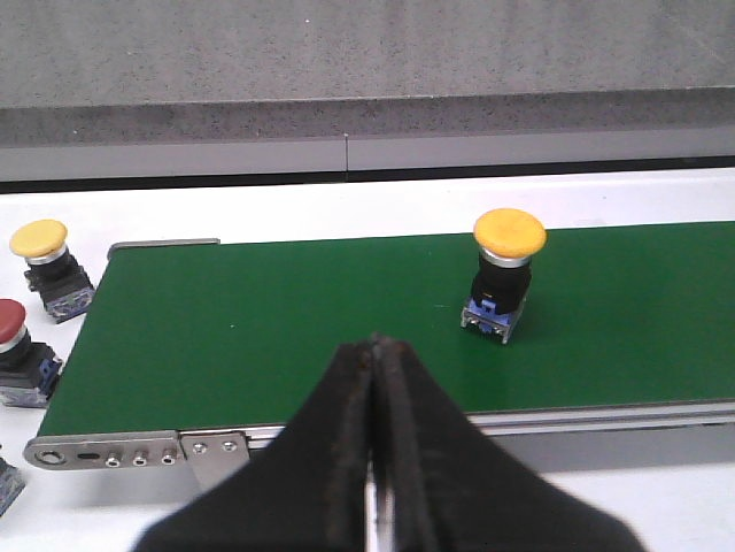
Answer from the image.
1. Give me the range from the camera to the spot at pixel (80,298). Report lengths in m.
0.444m
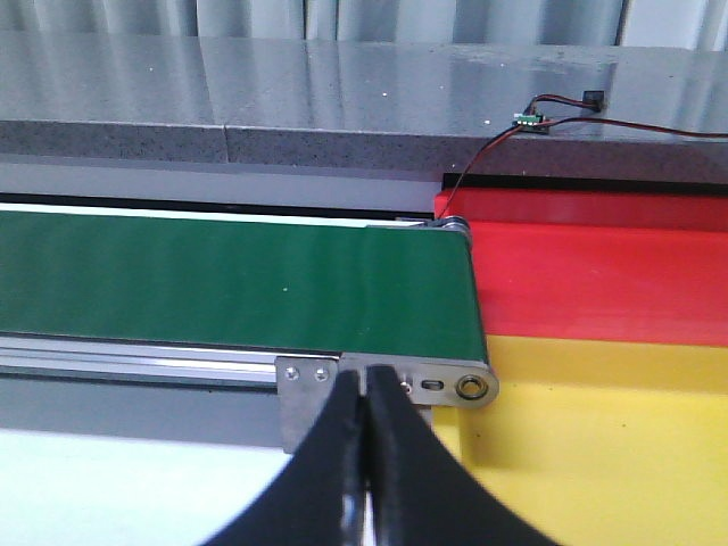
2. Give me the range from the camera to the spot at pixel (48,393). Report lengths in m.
0.363m
